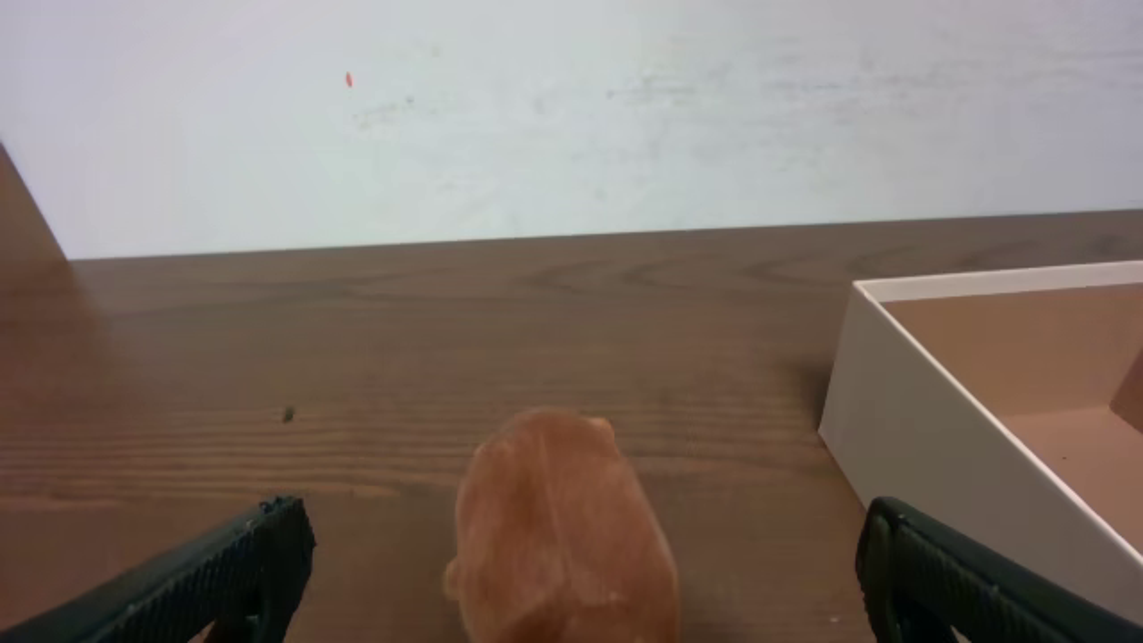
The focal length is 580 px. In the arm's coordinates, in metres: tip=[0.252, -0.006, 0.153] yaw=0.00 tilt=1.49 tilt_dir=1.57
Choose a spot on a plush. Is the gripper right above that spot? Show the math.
Plush: pixel (561, 574)
Where the gripper would land: below the image
Error right in the image ≈ -0.007 m
Error up in the image ≈ 0.064 m
Image right, in the arm's axes = (cos(yaw), sin(yaw)) = (cos(0.00), sin(0.00)) = (1.000, 0.000)
Image up, in the arm's axes = (-sin(yaw), cos(yaw)) = (0.000, 1.000)
Move = error right × image right + error up × image up = -0.007 × (1.000, 0.000) + 0.064 × (0.000, 1.000) = (-0.007, 0.064) m
Goal = tip + move = (0.252, -0.006) + (-0.007, 0.064) = (0.245, 0.058) m
Length of the move = √((-0.007)² + 0.064²) = 0.064 m
Lined up (within 0.02 m)? 0.064 ≥ 0.02, so no
